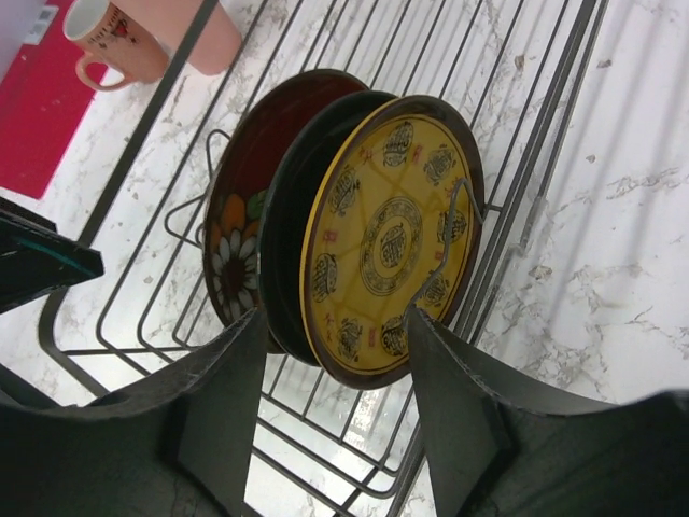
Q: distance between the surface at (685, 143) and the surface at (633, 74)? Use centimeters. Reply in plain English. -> The straight-line distance between the surface at (685, 143) and the surface at (633, 74) is 5.9 centimeters.
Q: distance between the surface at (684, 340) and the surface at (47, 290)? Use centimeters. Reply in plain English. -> The straight-line distance between the surface at (684, 340) and the surface at (47, 290) is 32.6 centimeters.
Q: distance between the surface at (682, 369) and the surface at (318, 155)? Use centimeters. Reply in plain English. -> The straight-line distance between the surface at (682, 369) and the surface at (318, 155) is 22.0 centimeters.
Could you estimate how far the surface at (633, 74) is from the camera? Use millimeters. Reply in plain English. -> The range from the camera to the surface at (633, 74) is 275 millimeters.
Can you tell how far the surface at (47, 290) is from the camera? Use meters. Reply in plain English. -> The surface at (47, 290) is at a depth of 0.197 meters.
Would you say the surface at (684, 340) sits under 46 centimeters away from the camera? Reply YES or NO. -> YES
